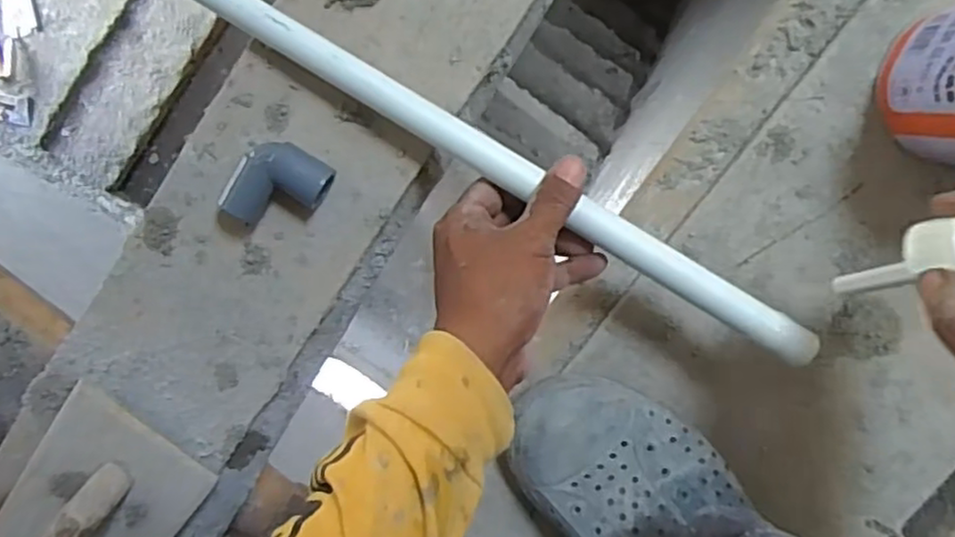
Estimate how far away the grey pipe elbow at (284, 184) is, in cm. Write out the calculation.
Endpoints: (226, 186), (331, 185)
Actual size ≈ 6.6 cm
Size in the image = √((331 − 226)² + (186 − 185)²) = 105 px
Focal length ≈ 700 px
Distance = focal length × actual size / size in the image = 700 × 6.6 / 105 = 44.0 cm
